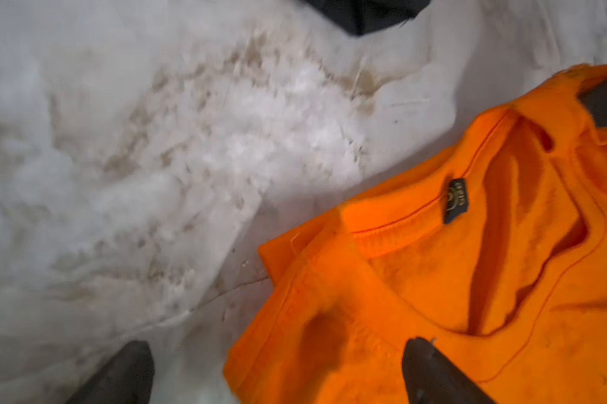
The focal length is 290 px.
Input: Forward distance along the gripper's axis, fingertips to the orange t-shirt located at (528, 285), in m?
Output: roughly 0.055 m
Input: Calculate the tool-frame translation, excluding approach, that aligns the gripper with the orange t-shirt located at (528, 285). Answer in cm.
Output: right by 13.3 cm / down by 2.8 cm
